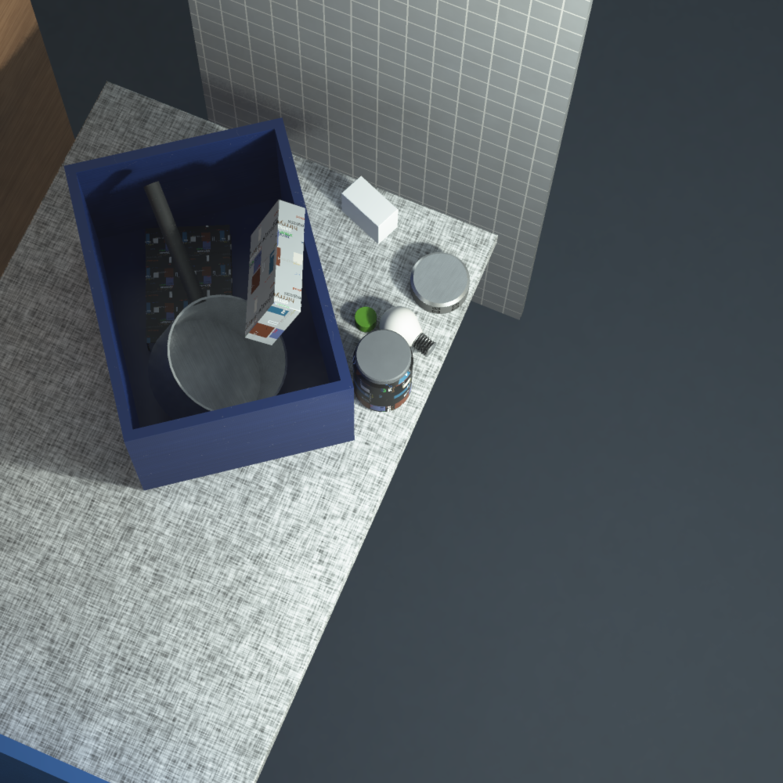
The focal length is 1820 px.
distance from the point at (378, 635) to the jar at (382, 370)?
about 1.08 m

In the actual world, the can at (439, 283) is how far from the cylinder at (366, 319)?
about 0.12 m

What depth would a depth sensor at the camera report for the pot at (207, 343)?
about 2.53 m

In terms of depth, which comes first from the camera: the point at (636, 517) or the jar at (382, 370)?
the jar at (382, 370)

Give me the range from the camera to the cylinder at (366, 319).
about 2.58 m

